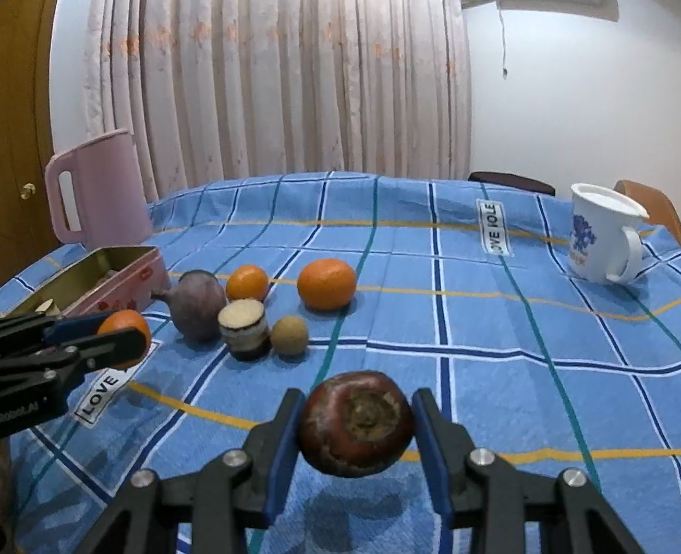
camera range to the point at (513, 153): 83.7 inches
the point at (246, 72) depth estimate: 44.1 inches
point-to-point distance the point at (202, 220)–the point at (389, 510): 20.2 inches
farther from camera (the point at (202, 220) vs the point at (395, 369)): the point at (202, 220)
farther of the point at (393, 313) and the point at (97, 274): the point at (97, 274)
the point at (389, 510) range from camera: 4.2 inches
